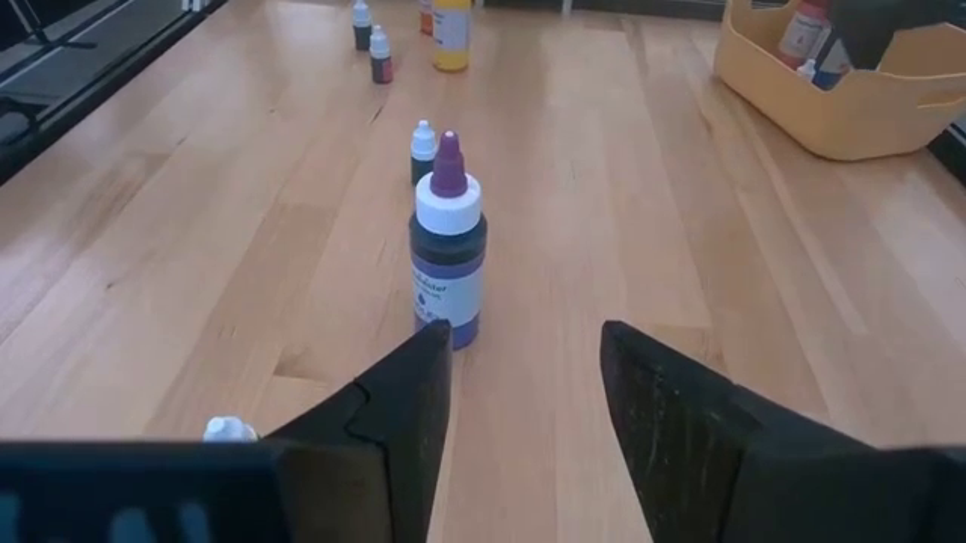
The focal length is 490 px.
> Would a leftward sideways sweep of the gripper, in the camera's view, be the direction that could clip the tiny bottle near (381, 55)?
yes
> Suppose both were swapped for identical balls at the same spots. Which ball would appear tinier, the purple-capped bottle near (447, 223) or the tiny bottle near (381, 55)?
the tiny bottle
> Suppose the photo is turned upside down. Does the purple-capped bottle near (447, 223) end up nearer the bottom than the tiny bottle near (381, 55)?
no
